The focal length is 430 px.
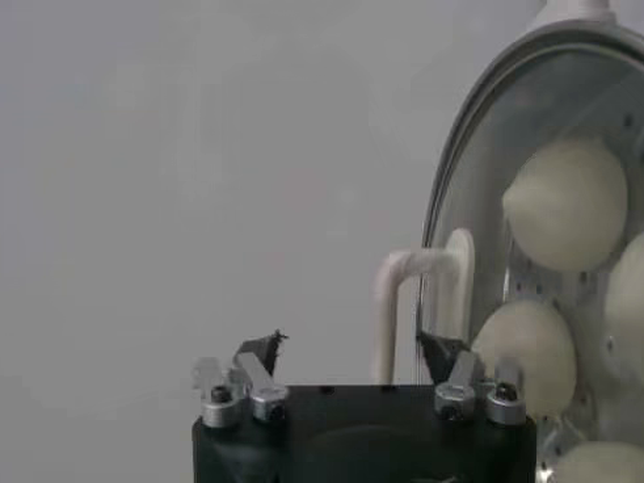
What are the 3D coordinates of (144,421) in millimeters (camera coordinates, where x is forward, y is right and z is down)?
(508, -209, 212)

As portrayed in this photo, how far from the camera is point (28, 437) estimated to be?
500 mm

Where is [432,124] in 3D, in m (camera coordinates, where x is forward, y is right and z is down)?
(0.541, 0.139, -0.147)

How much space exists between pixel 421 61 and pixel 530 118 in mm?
336

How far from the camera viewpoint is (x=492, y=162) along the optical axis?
0.922 feet

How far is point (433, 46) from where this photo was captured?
0.545 meters

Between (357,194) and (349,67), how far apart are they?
16.1cm

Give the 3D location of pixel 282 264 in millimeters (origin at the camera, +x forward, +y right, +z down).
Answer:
(526, -47, 28)

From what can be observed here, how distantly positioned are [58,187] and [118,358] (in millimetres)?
217

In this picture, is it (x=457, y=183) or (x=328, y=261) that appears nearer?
(x=457, y=183)

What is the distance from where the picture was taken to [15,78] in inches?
20.57

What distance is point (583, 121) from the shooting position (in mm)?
234

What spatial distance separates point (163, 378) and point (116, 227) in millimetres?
188

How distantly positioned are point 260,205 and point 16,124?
1.011 ft

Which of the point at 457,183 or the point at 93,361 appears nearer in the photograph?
the point at 457,183

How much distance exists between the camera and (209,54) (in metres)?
0.534

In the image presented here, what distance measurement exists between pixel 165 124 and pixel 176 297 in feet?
0.689

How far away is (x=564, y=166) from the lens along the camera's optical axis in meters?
0.236

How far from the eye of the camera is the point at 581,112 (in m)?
0.230

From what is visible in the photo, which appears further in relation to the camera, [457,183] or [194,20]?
[194,20]

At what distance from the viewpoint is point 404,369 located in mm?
533
